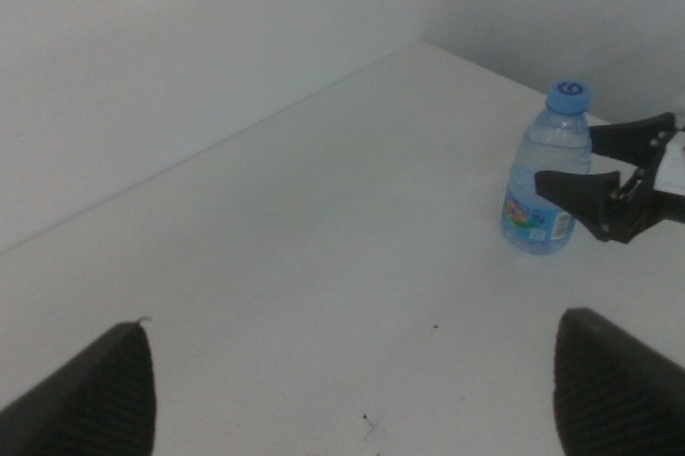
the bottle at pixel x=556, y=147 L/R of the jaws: Right
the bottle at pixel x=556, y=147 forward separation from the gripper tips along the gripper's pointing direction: 40.2 centimetres
